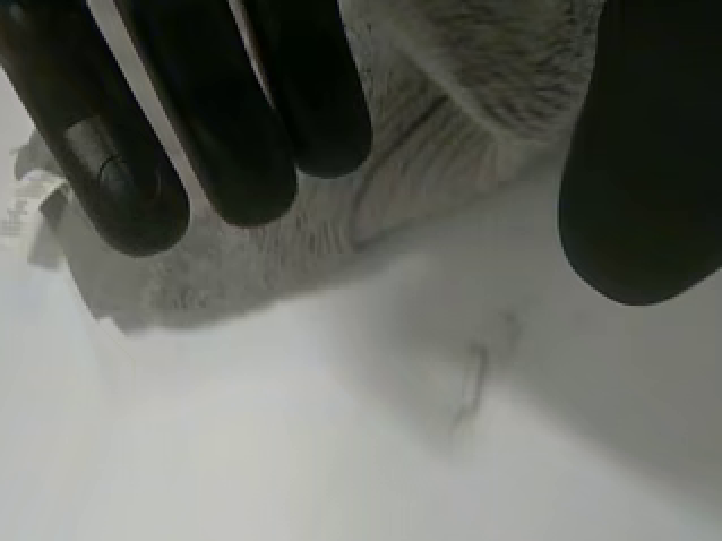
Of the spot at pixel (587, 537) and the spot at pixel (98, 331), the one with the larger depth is the spot at pixel (98, 331).
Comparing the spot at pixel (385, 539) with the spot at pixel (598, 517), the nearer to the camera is the spot at pixel (598, 517).
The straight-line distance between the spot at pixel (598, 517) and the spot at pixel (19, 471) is 0.286 metres.
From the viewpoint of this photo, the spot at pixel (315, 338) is 0.257 metres away.
